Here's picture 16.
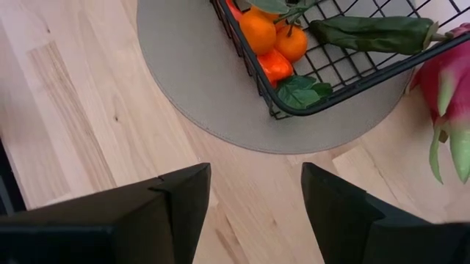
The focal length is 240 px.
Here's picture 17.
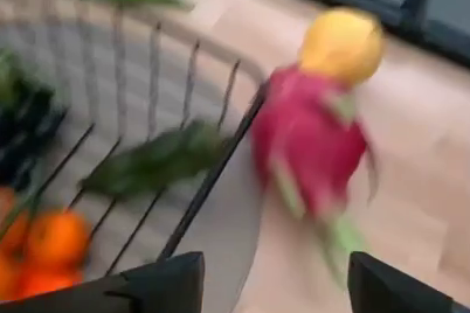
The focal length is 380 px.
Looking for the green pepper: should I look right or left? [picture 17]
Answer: left
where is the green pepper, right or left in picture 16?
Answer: right
